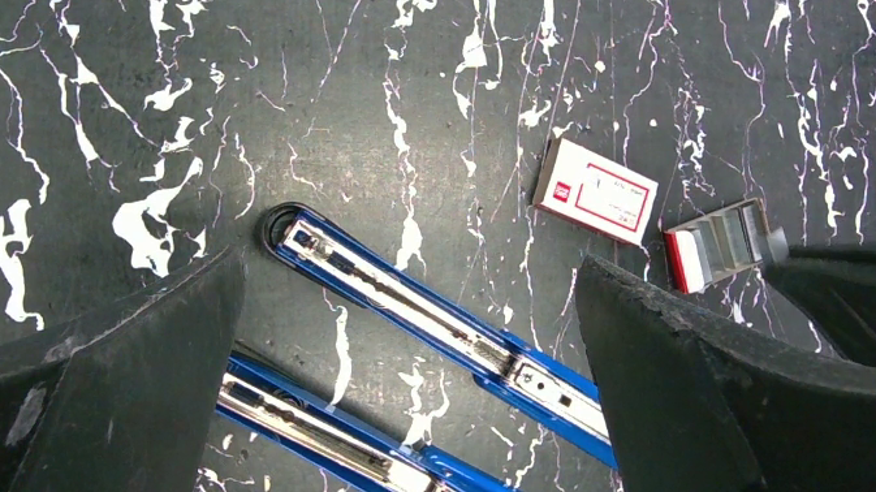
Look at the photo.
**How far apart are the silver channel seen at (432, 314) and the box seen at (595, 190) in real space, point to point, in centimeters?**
11.8

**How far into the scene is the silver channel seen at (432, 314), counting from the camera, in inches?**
10.6

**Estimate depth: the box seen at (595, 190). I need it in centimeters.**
31.4

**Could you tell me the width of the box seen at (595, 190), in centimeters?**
3.9

